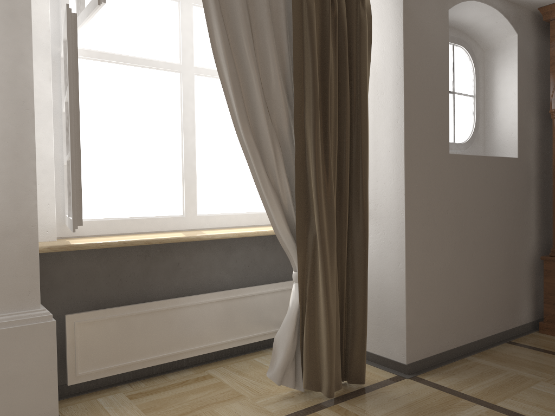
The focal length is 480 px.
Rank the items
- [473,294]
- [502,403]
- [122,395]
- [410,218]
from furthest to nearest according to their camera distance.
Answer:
[473,294]
[410,218]
[122,395]
[502,403]

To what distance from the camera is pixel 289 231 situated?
238cm

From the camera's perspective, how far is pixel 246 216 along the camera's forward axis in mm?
3231

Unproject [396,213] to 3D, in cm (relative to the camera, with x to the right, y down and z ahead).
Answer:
(67, 3, 270)

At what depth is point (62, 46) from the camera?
2.33 m

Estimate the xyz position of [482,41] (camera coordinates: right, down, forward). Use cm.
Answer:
(148, -119, 346)

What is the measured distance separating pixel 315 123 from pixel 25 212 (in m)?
1.34

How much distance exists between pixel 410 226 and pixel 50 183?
6.26 ft

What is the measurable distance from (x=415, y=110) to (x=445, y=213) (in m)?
0.65

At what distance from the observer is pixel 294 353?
2.41 metres

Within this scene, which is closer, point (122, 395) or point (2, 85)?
point (2, 85)

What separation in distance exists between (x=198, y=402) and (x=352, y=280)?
0.99 m

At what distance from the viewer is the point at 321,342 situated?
7.79 ft

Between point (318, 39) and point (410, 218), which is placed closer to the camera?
point (318, 39)

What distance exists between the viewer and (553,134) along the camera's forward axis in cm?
335

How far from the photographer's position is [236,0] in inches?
86.0

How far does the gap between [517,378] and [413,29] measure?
1.99 meters

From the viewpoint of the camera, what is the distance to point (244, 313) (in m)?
2.97

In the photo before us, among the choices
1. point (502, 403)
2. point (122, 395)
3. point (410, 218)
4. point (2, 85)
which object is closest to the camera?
point (2, 85)

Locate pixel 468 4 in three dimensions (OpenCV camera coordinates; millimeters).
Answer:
(1205, -1287, 3040)

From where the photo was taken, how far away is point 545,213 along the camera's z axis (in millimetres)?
3599

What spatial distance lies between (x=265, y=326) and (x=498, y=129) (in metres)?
2.17

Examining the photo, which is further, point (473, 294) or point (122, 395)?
point (473, 294)
